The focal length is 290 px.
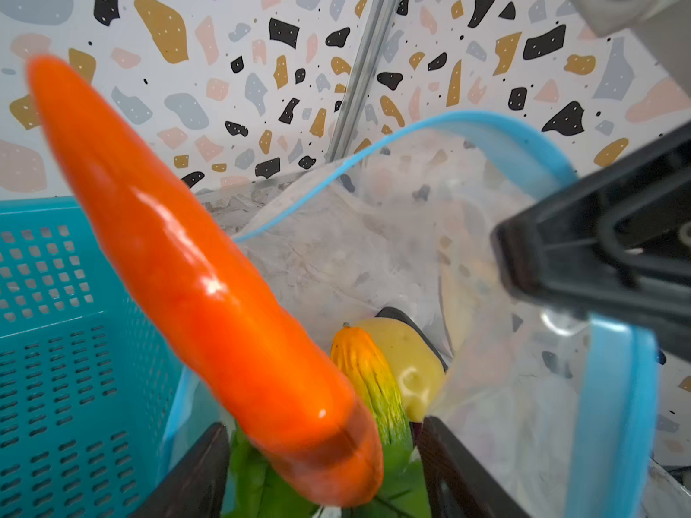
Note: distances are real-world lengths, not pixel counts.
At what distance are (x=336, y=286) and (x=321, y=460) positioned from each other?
323 millimetres

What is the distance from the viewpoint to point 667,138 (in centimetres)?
6.2

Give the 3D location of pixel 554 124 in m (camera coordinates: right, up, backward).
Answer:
(0.281, 0.170, -0.429)

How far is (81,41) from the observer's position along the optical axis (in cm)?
26.6

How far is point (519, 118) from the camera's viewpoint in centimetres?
45.0

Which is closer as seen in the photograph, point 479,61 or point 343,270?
point 343,270

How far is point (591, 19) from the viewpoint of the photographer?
0.119 m

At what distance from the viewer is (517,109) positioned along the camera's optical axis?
448 millimetres

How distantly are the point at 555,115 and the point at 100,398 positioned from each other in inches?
23.59

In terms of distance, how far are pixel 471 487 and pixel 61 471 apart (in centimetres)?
27.6

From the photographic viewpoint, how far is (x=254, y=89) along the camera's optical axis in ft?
1.395

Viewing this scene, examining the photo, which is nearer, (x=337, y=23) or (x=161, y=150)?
(x=161, y=150)

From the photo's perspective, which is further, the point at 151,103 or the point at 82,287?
the point at 151,103

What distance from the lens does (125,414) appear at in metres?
0.219

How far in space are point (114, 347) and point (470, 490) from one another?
30.4 centimetres

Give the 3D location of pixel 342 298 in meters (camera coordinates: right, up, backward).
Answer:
(-0.006, -0.051, -0.391)

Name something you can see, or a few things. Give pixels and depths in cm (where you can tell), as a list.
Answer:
- yellow potato [408,359]: 22.9 cm
- teal mesh basket [4,336]
- orange carrot [206,291]

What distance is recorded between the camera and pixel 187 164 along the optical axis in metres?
0.413
